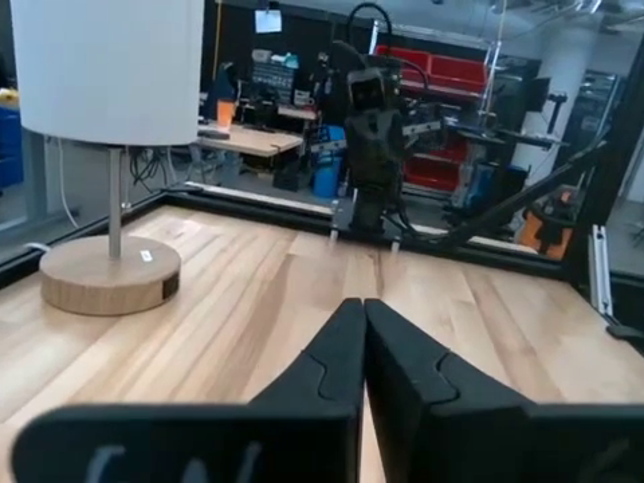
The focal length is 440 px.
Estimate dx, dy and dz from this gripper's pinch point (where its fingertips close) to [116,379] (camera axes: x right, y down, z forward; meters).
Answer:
(-0.176, 0.090, 0.238)

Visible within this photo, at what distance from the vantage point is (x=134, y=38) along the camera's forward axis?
14.07 inches

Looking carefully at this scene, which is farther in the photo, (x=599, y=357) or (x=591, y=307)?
(x=591, y=307)

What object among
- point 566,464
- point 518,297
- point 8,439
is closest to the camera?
point 566,464

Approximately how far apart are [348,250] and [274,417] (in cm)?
68.1

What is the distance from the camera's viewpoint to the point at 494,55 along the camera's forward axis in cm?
408.2

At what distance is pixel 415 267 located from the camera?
2.271 ft

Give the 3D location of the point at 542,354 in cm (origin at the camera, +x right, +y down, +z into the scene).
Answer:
(25.6, 13.2, 49.8)

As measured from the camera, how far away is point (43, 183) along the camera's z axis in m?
2.633

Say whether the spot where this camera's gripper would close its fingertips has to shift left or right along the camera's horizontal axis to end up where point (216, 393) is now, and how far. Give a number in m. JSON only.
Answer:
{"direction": "left", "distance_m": 0.096}

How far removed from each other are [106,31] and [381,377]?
14.89 inches

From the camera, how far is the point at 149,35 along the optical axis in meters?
0.362

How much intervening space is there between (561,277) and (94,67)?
0.743 meters

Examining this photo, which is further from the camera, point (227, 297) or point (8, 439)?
point (227, 297)

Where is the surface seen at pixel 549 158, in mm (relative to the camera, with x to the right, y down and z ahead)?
(1959, -710, 3710)

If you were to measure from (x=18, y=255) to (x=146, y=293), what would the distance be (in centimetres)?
16.6

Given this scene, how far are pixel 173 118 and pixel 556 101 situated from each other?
4337 mm

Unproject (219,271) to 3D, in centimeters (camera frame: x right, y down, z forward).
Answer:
(-13.3, 3.9, 56.4)

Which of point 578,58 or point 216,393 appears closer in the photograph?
point 216,393

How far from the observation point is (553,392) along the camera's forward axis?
1.407ft

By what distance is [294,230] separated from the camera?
2.518 ft

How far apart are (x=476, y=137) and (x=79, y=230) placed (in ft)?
12.307

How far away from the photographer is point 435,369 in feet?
0.223

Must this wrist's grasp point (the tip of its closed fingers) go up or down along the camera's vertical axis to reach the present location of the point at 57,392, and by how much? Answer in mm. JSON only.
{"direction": "down", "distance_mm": 93}

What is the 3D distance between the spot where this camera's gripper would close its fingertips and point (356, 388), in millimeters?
46

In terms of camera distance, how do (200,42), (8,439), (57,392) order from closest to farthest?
(8,439) < (57,392) < (200,42)

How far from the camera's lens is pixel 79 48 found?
1.145ft
